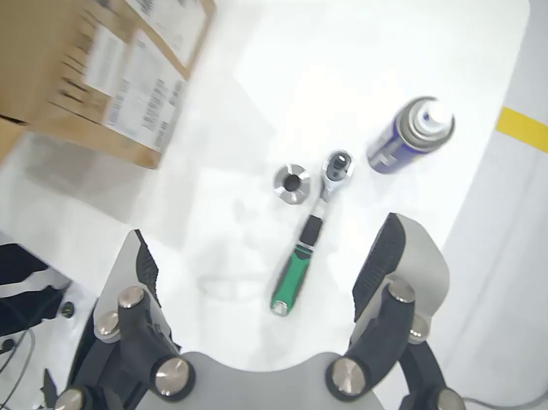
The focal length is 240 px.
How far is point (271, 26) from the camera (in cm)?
30.4
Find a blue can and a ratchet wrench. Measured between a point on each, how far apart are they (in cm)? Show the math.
Blue can: pixel (423, 125), depth ≈ 17.1 cm
Ratchet wrench: pixel (338, 167), depth ≈ 25.8 cm
Offset across the image ≈ 4.5 cm
Depth offset = 25.8 - 17.1 = 8.7 cm
Distance = sqrt(offset across the image^2 + depth offset^2) = sqrt(4.5^2 + 8.7^2) = 9.8 cm
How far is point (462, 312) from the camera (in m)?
0.776
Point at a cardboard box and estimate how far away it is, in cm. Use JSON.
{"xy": [84, 43], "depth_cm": 18.1}
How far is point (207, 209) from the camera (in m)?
0.308
